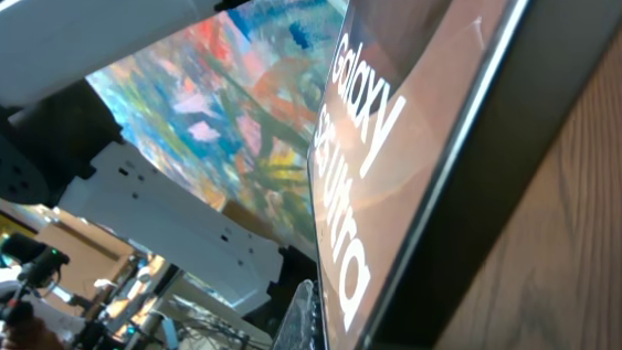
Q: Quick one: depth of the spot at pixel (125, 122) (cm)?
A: Close to 152.9 cm.
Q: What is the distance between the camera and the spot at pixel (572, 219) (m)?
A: The depth is 0.334 m.
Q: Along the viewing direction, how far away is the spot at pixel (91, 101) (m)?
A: It's about 0.301 m away.
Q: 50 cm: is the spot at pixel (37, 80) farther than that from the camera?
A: no
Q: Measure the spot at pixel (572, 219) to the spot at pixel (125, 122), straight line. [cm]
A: About 160.2 cm apart.
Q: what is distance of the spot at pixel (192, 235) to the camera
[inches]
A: It's 12.5 in away.
